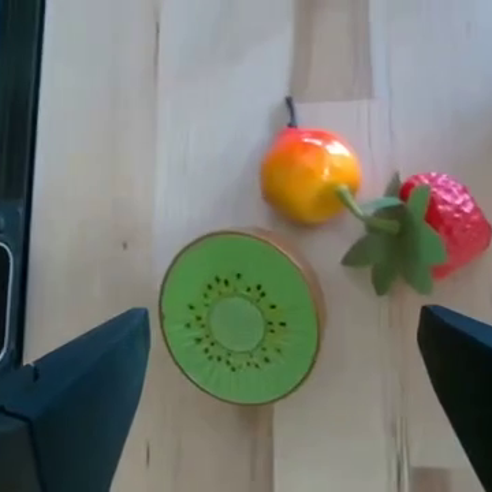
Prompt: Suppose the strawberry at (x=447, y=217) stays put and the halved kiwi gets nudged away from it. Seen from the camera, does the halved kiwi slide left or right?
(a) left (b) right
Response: a

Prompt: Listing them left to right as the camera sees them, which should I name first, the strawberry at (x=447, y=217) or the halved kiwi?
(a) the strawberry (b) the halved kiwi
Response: b

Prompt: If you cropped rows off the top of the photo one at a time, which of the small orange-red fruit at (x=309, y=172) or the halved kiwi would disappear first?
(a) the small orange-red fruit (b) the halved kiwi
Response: a

